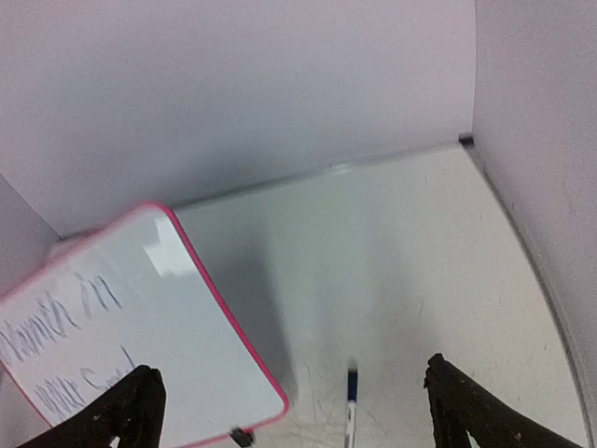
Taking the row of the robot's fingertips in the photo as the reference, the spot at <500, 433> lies below it.
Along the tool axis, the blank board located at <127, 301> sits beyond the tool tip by 16.8 centimetres.
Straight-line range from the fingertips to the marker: 33.2 centimetres.
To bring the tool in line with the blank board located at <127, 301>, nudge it left.
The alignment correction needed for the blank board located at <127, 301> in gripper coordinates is 17.0 centimetres left and 11.3 centimetres down.
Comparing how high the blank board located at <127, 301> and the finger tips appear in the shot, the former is higher.
